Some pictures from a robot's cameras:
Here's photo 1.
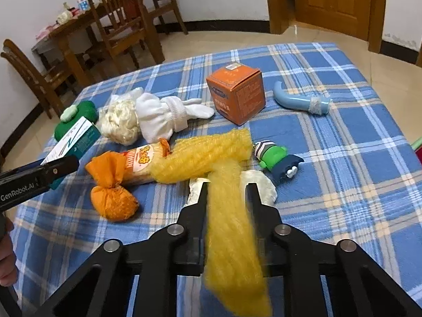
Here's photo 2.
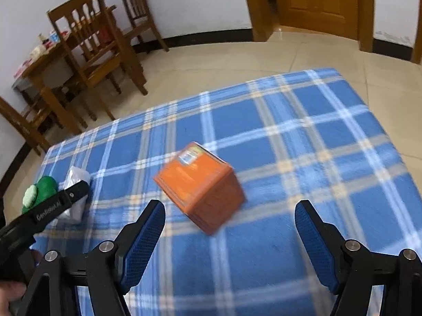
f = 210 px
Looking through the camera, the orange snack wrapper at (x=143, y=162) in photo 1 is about 19.4 cm away.
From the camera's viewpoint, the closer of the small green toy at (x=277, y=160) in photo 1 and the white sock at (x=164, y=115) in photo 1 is the small green toy.
